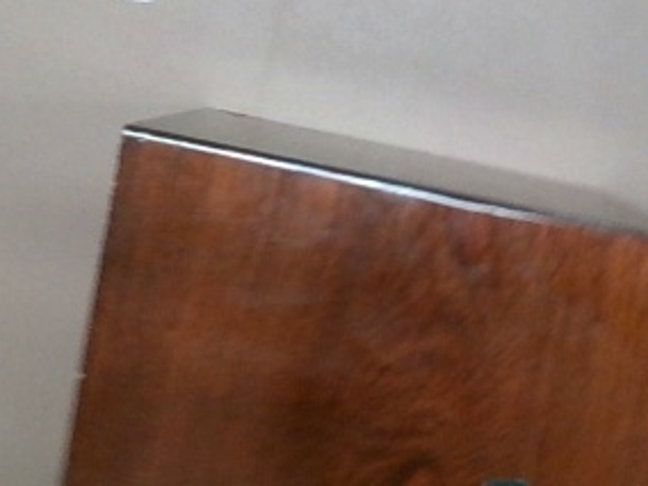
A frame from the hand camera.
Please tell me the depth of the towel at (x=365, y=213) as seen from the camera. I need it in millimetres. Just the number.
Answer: not in the image
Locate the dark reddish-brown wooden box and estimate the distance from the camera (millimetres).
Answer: (x=375, y=443), 394 mm
